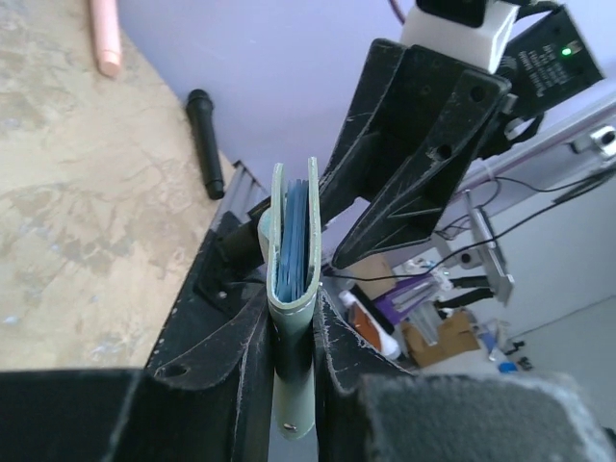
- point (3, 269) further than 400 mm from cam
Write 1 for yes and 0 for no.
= 0
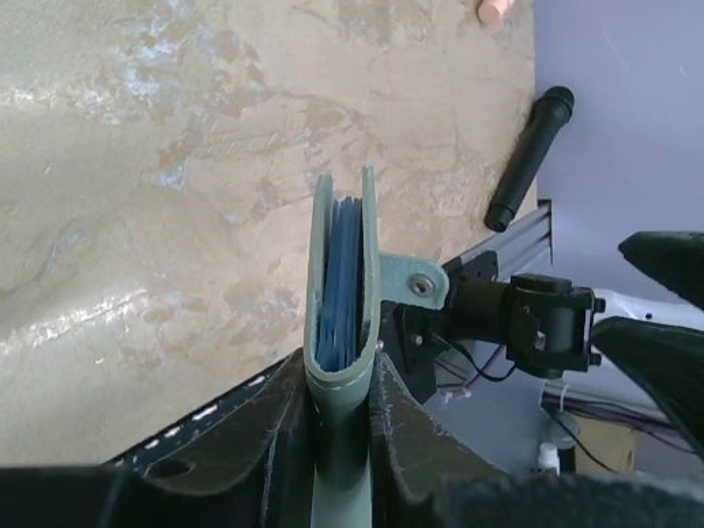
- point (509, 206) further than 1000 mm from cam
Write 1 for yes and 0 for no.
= 0
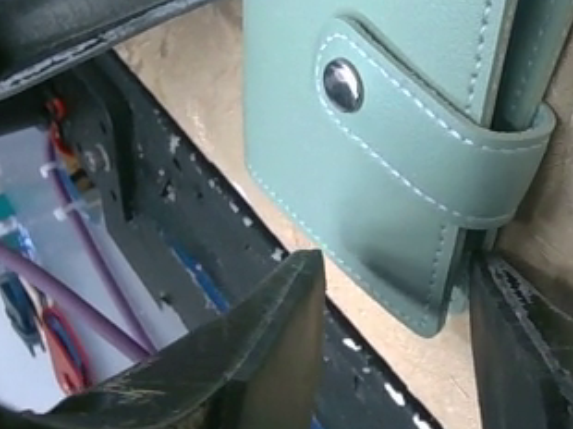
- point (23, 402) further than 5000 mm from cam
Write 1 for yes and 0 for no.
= 0
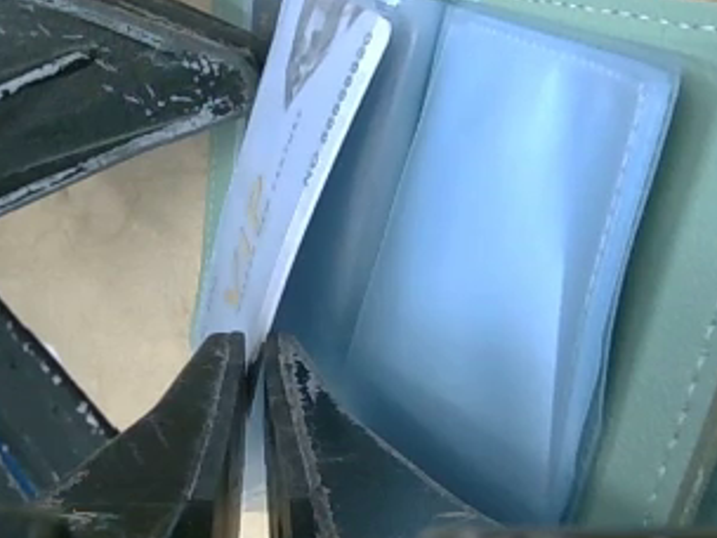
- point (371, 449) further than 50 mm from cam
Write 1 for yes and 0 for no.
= 1
